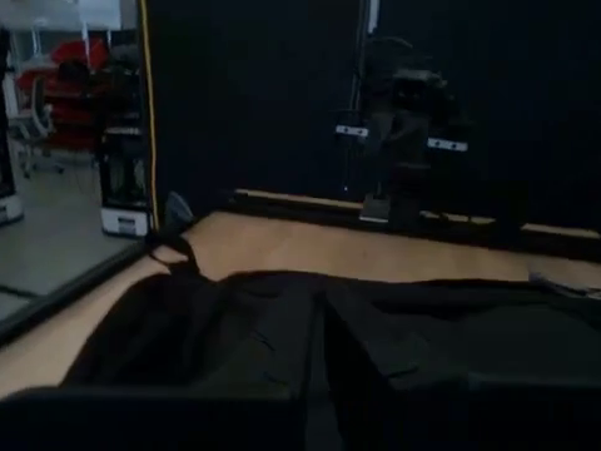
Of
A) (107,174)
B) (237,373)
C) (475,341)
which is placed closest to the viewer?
(237,373)

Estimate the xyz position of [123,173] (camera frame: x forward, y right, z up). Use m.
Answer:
(2.877, -1.300, 0.380)

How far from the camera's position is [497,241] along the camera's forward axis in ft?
2.276

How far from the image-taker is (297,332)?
0.242 feet

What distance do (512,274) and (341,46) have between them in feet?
3.112

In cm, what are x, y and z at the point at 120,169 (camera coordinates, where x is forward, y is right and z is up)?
(289.5, -132.7, 41.0)

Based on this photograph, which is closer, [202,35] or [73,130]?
[202,35]

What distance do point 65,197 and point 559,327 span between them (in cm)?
417.3

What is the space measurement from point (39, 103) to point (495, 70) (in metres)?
4.081

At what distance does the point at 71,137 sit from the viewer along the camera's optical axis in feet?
12.532

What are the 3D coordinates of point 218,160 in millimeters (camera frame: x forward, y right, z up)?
(1509, -311, 242)

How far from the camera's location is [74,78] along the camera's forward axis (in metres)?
3.062

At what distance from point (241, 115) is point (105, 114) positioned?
188.8 centimetres

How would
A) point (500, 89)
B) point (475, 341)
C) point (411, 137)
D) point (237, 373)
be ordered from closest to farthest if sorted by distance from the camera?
point (237, 373) → point (475, 341) → point (411, 137) → point (500, 89)

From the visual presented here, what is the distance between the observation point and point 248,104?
1416 millimetres

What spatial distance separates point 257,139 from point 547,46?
2.902 feet

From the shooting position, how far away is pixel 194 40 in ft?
4.601

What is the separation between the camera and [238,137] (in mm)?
1459

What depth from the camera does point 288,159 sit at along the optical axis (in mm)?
1434

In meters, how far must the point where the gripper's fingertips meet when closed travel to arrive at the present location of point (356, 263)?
0.493

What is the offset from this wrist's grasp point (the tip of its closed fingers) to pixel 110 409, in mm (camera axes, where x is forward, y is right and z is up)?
(-76, -18, 4)

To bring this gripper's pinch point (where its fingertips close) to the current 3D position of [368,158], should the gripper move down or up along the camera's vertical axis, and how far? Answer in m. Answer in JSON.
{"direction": "up", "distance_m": 0.104}

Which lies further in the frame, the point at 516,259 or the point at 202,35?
the point at 202,35

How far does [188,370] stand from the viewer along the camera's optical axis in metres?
0.276

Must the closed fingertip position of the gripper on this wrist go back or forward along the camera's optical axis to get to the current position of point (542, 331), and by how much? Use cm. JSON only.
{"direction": "forward", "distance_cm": 25.4}

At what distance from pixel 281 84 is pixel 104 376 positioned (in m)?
1.257

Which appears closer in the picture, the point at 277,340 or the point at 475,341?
the point at 277,340
